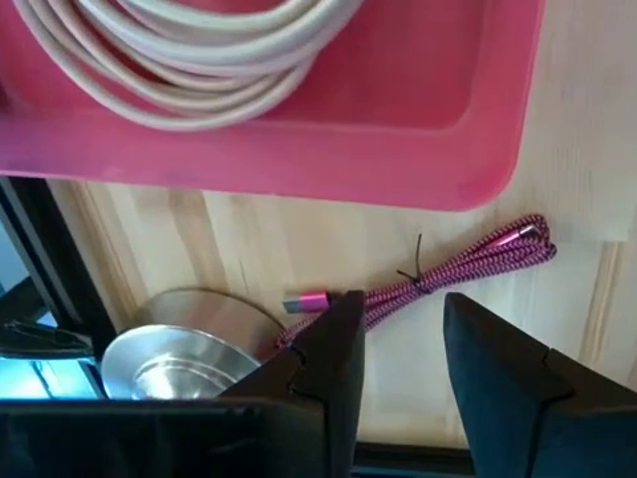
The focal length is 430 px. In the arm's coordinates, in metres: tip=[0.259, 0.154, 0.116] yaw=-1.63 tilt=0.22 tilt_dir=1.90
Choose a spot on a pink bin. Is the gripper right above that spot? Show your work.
Pink bin: at (394, 130)
Going straight down, the gripper lands at: (443, 182)
Offset right in the image: about -0.025 m
Offset up in the image: about 0.026 m
Image right, in the arm's axes = (cos(yaw), sin(yaw)) = (cos(-1.63), sin(-1.63)) = (-0.059, -0.998)
Image up, in the arm's axes = (-sin(yaw), cos(yaw)) = (0.998, -0.059)
Move = offset right * image right + offset up * image up = -0.025 * (-0.059, -0.998) + 0.026 * (0.998, -0.059) = (0.027, 0.023) m
Goal = tip + move = (0.259, 0.154) + (0.027, 0.023) = (0.286, 0.177) m
Length of the move = sqrt(0.027^2 + 0.023^2) = 0.035 m
Lined up (within 0.02 m)? 0.035 >= 0.02, so no
